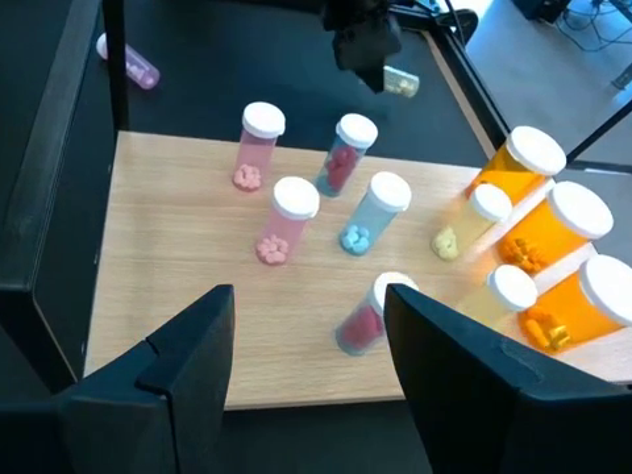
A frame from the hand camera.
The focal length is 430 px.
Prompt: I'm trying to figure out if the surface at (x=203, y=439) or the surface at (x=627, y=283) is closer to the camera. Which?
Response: The surface at (x=203, y=439)

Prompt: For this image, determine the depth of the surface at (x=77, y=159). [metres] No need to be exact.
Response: Roughly 0.33 metres

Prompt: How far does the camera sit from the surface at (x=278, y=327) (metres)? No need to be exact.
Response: Roughly 0.26 metres

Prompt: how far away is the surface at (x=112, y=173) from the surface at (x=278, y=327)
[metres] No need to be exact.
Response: Roughly 0.15 metres

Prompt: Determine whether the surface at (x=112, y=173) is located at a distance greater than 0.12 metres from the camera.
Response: Yes

